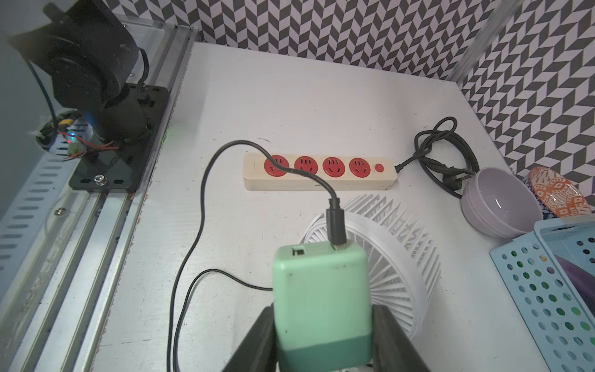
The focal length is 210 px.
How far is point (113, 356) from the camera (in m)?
0.205
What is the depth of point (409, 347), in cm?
6.6
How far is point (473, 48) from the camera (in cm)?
59.1
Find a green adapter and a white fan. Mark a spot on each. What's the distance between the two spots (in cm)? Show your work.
Green adapter: pixel (321, 281), depth: about 7.9 cm
White fan: pixel (389, 231), depth: about 17.1 cm
Offset across the image: about 6.1 cm
Depth offset = 17.1 - 7.9 = 9.2 cm
Straight-line distance = sqrt(offset across the image^2 + depth offset^2) = sqrt(6.1^2 + 9.2^2) = 11.0 cm
